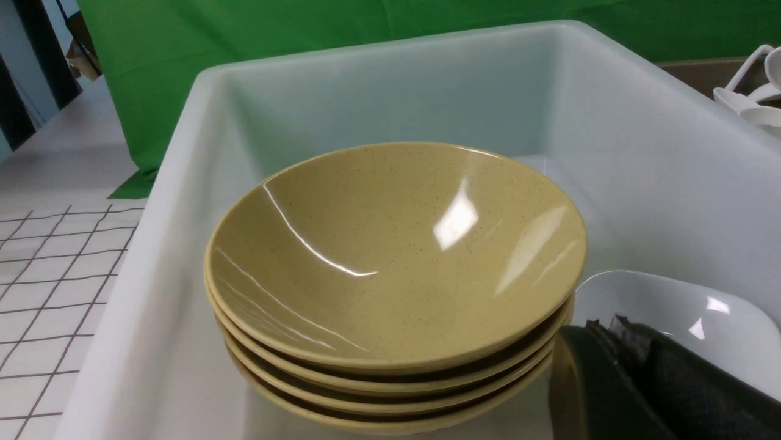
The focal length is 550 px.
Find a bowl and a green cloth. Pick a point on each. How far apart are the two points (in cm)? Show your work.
Bowl: at (397, 254), depth ≈ 41.8 cm
Green cloth: at (163, 38), depth ≈ 59.9 cm
Offset in the image plane ≈ 33.7 cm
Depth offset = 59.9 - 41.8 = 18.1 cm
Distance = √(offset in the image plane² + depth offset²) = √(33.7² + 18.1²) = 38.3 cm
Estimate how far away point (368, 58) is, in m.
0.576
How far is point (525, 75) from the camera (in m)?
0.606
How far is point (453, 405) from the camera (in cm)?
26.3
